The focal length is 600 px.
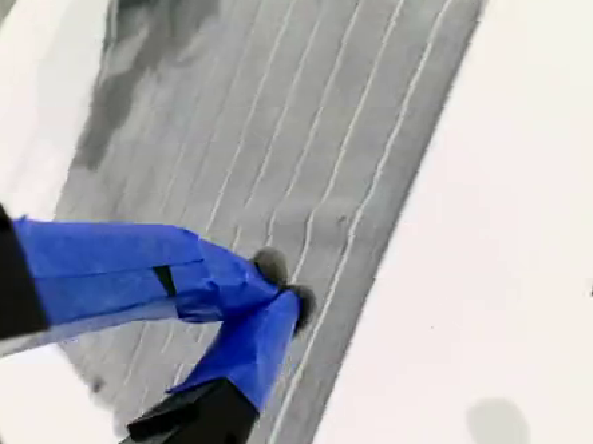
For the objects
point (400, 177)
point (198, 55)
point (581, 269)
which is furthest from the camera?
point (198, 55)

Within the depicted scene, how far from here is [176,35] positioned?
1.274ft

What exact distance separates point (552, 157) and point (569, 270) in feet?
0.13

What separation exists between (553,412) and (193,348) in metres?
0.18

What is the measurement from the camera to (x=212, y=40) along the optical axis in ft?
1.18

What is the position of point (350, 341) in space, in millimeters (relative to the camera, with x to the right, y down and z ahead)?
(22, 49, 247)

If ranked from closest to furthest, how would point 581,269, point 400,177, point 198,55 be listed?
point 581,269 < point 400,177 < point 198,55

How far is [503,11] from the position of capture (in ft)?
0.74

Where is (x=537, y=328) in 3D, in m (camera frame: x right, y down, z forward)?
(0.080, 0.035, 0.196)

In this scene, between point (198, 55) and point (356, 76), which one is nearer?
point (356, 76)

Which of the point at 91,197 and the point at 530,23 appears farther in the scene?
the point at 91,197

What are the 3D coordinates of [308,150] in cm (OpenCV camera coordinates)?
(0.6, -3.4, 28.5)

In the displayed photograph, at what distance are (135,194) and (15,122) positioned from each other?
0.22m

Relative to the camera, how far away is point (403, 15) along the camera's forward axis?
26.0 cm

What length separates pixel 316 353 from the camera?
25.7 cm

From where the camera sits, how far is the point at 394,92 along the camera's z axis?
0.26m

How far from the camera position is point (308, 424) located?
0.828 feet

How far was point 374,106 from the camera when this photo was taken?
0.26 metres

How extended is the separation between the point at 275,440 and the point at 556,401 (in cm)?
12.4

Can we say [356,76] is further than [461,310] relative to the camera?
Yes

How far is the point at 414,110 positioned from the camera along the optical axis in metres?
0.25

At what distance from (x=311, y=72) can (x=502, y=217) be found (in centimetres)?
12.7

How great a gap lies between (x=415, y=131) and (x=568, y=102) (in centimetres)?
6.1
